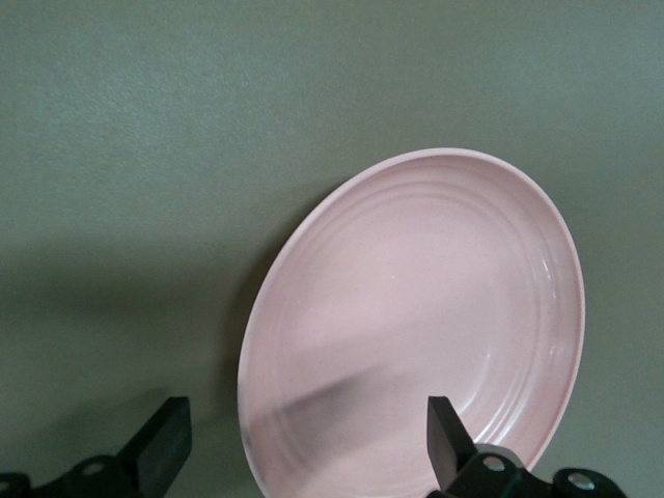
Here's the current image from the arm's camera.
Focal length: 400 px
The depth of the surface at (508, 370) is 241 mm.
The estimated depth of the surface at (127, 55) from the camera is 147 mm.
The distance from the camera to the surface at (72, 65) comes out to 141 mm.
